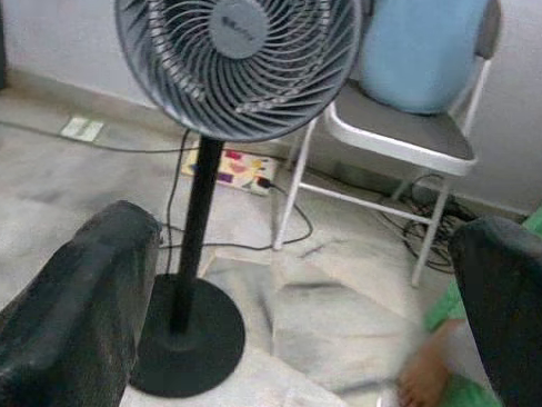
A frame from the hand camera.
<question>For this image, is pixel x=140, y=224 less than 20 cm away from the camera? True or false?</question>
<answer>true</answer>
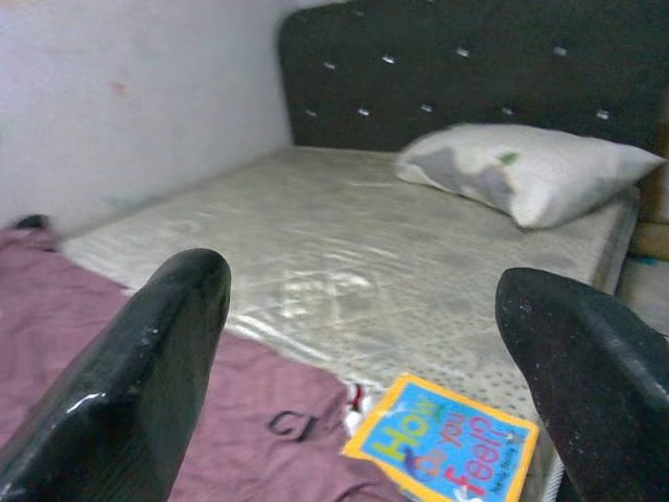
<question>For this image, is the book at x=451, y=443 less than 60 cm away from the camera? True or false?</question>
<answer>true</answer>
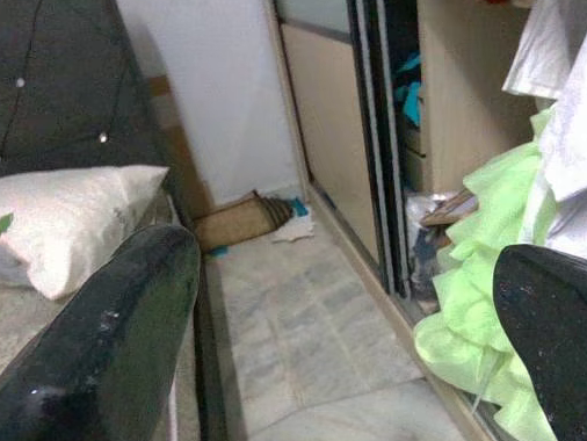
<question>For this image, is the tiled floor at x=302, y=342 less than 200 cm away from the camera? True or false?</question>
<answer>true</answer>
